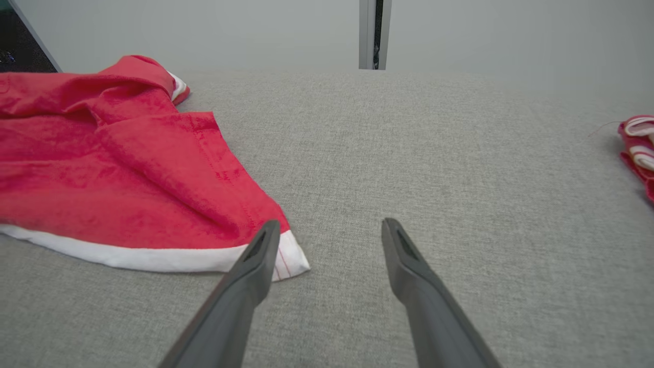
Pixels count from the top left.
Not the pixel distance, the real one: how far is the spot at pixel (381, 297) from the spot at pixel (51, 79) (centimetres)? About 28.5cm.
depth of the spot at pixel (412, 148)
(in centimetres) Somewhere near 19.3cm.
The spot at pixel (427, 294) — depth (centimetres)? Close to 7.2cm.
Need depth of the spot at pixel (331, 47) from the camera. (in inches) It's roughly 23.9in from the lens.
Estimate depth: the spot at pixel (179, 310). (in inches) Approximately 4.9in.
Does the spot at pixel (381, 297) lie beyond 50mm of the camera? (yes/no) yes
